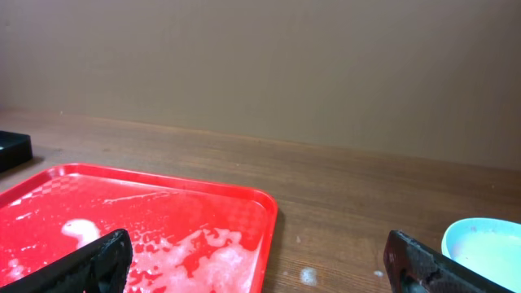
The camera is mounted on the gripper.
Robot, how far forward along the tool axis is the tray at 198,223 from your fingertips? No need to be exact.

~22 cm

Which side of the fingers is the tray at 198,223 on, and how far over? No need to be exact.

left: 8 cm

